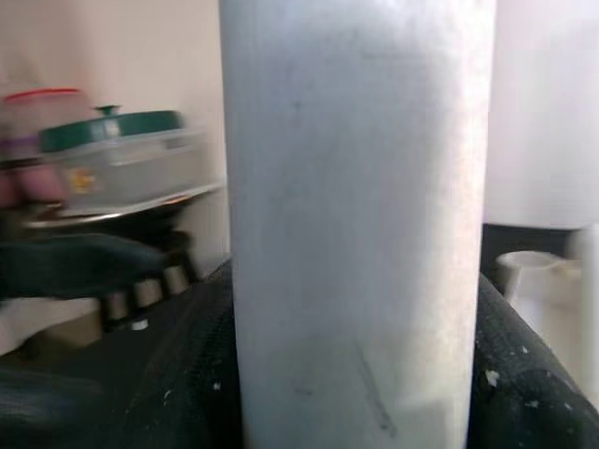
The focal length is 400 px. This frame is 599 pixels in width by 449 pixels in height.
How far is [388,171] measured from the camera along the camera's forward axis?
52 mm

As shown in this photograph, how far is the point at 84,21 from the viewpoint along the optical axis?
0.870 meters

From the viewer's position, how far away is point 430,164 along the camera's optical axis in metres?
0.053

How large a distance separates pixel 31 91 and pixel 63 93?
0.158 meters

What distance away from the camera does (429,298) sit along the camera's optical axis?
2.14 inches

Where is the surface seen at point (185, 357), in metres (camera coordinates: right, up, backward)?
(-0.018, -0.021, -0.062)

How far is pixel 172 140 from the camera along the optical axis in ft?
2.694

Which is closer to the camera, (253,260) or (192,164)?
(253,260)

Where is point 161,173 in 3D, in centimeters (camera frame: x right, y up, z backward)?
(-28.7, 10.5, -81.7)

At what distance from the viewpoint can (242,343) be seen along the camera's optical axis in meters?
0.062

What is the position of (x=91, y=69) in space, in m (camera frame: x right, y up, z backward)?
(-0.481, 0.358, -0.903)

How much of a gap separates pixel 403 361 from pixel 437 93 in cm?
3.7

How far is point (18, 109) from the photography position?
0.865 meters

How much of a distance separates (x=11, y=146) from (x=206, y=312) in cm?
105.3

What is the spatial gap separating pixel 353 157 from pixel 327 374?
3.0 cm

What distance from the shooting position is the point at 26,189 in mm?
869

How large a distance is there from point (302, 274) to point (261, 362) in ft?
0.051

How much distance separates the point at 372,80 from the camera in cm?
5.1

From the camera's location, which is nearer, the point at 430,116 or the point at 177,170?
the point at 430,116

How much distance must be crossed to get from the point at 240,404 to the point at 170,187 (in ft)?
2.668

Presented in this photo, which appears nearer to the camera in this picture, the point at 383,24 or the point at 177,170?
the point at 383,24
